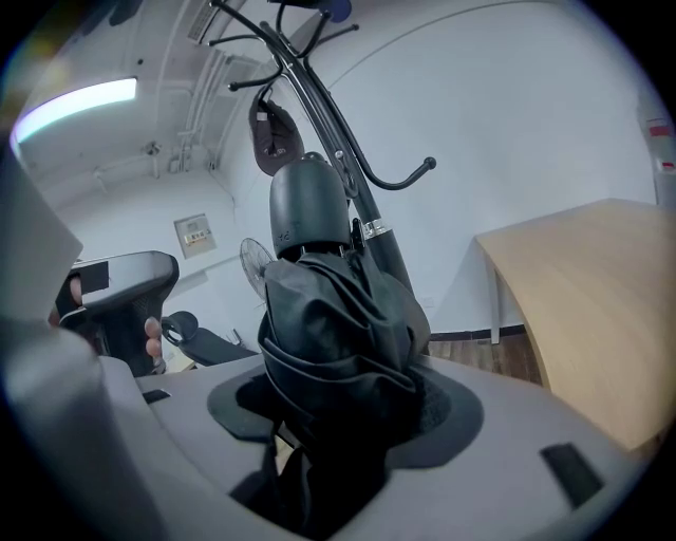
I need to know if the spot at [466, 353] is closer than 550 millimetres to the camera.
no

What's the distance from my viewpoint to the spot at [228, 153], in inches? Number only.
70.7

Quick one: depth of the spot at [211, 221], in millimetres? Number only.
1939

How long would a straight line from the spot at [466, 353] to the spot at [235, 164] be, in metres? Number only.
3.355

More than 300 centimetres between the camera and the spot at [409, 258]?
no

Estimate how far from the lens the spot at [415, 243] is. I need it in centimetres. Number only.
99.6

